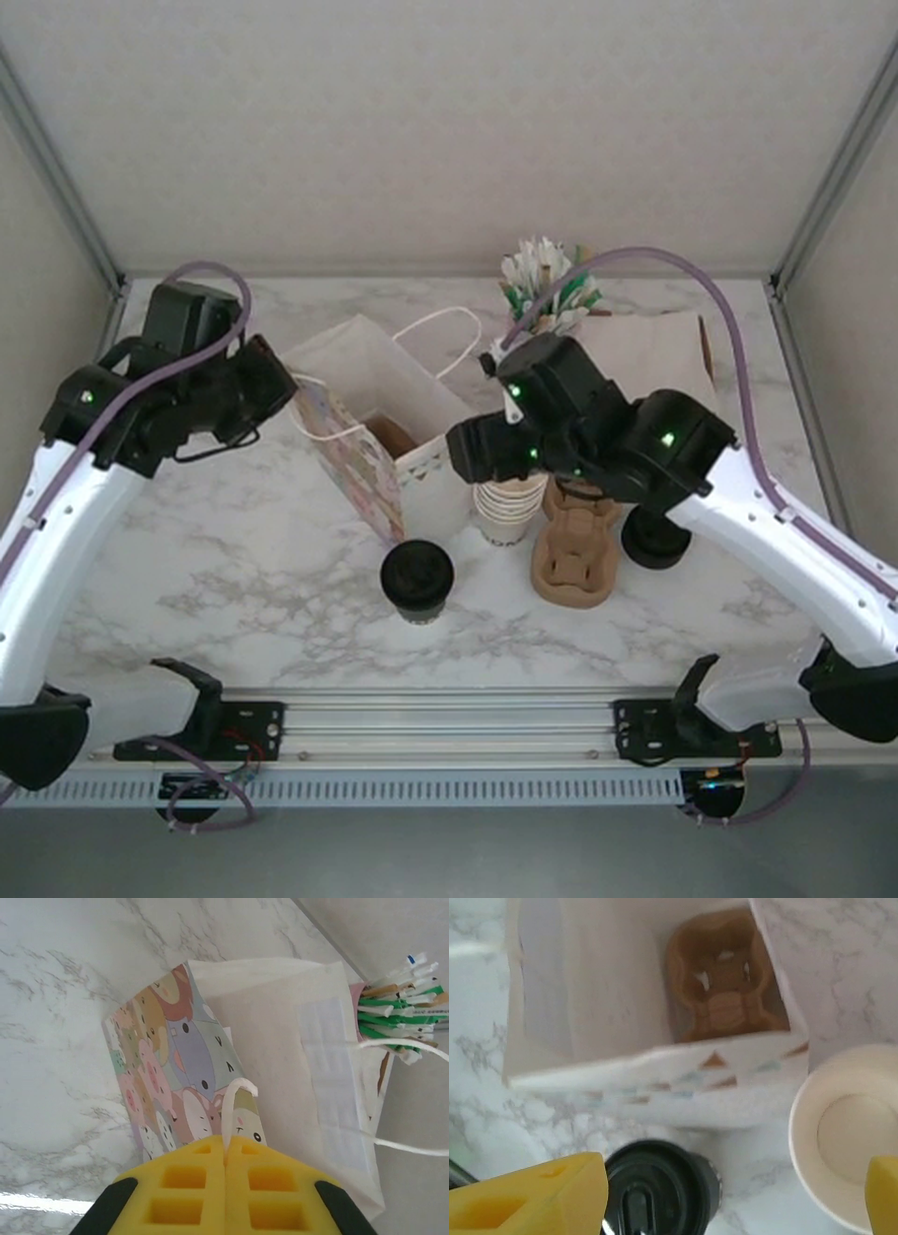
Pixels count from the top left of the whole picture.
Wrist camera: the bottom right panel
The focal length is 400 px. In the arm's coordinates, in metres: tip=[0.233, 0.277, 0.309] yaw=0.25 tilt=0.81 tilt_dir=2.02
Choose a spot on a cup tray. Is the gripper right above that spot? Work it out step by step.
Cup tray: pixel (725, 976)
Spot straight below the gripper: (804, 1164)
Gap right in the picture ~ -0.072 m
Gap up in the picture ~ 0.190 m
Picture right, in the arm's axes = (cos(yaw), sin(yaw)) = (cos(0.25), sin(0.25)) = (0.969, 0.247)
Picture up, in the arm's axes = (-sin(yaw), cos(yaw)) = (-0.247, 0.969)
Move = gap right * picture right + gap up * picture up = -0.072 * (0.969, 0.247) + 0.190 * (-0.247, 0.969) = (-0.117, 0.166) m
Goal = tip + move = (0.233, 0.277) + (-0.117, 0.166) = (0.116, 0.443) m
Distance to move = sqrt((-0.117)**2 + 0.166**2) = 0.203 m
Lined up (within 0.02 m)? 0.203 >= 0.02, so no
